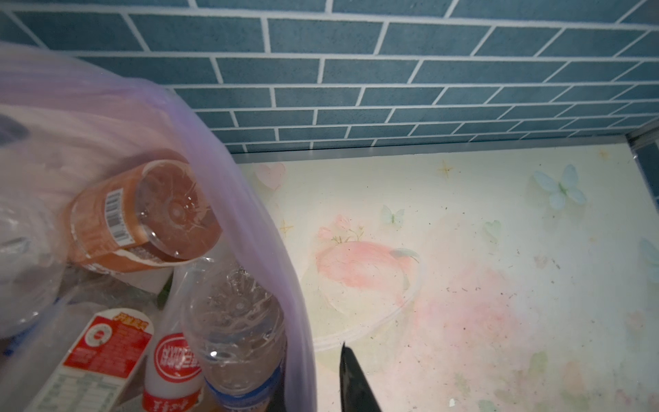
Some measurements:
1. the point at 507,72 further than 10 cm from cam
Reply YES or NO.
YES
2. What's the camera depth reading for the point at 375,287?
38.8 cm.
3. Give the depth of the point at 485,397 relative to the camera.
It's about 36.8 cm away.
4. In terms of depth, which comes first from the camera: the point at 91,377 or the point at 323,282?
Should be the point at 91,377.
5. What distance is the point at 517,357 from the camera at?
That's 38.7 cm.
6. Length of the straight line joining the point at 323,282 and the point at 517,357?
Around 34.8 cm.
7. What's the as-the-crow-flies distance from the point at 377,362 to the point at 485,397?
The distance is about 18.4 cm.
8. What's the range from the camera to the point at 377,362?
Somewhere near 36.2 cm.
